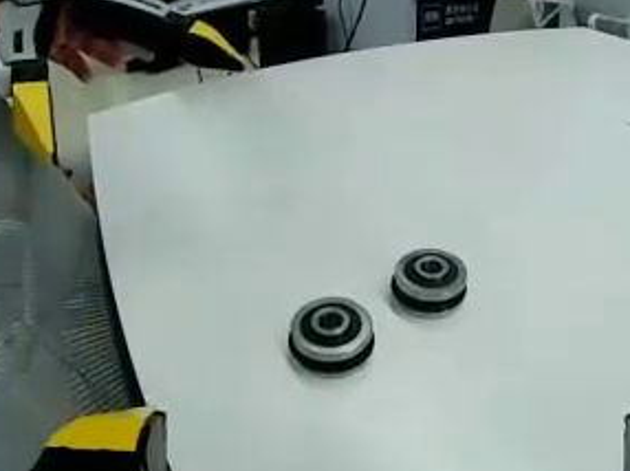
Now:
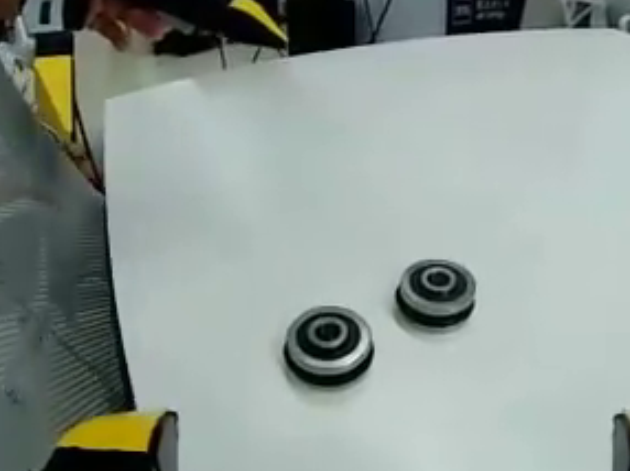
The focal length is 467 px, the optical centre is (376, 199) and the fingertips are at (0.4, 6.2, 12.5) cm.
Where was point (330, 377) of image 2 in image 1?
[333, 363]
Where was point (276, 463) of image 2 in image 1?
[288, 447]
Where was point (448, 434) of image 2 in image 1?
[450, 413]
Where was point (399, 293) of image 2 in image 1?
[395, 282]
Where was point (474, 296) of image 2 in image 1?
[466, 282]
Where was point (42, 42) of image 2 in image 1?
[17, 70]
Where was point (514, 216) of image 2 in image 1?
[497, 209]
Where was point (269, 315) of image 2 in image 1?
[270, 309]
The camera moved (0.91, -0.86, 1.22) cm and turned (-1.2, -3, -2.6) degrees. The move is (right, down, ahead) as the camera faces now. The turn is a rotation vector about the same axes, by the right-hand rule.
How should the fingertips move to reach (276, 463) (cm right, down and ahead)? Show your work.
Same point in image 1: (288, 447)
Lens distortion: too large to triangulate
Estimated depth ≈ 17.7 cm
Right of the camera ≈ -4.4 cm
Down from the camera ≈ 11.5 cm
Offset = (right, down, depth) - fingertips = (-4.4, 11.5, 17.7) - (0.4, 6.2, 12.5) = (-4.8, 5.3, 5.2) cm
If I closed now, would that point be between the fingertips? no
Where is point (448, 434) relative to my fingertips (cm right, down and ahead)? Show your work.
Same point in image 1: (450, 413)
Lens distortion: too large to triangulate
Estimated depth ≈ 19.1 cm
Right of the camera ≈ 3.2 cm
Down from the camera ≈ 10.7 cm
Offset = (right, down, depth) - fingertips = (3.2, 10.7, 19.1) - (0.4, 6.2, 12.5) = (2.8, 4.5, 6.6) cm
If I closed now, would that point be between the fingertips? no
